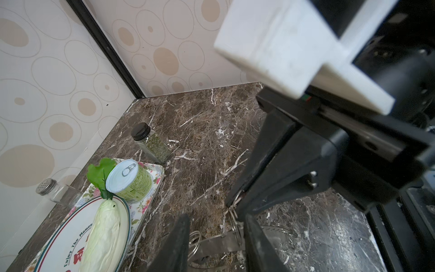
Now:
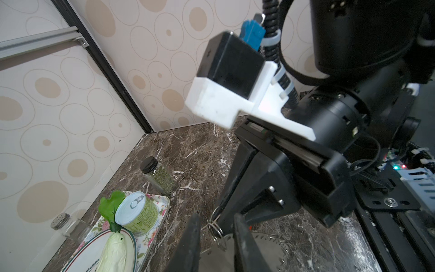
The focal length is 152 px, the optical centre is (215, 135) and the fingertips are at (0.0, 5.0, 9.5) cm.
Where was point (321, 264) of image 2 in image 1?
[318, 235]
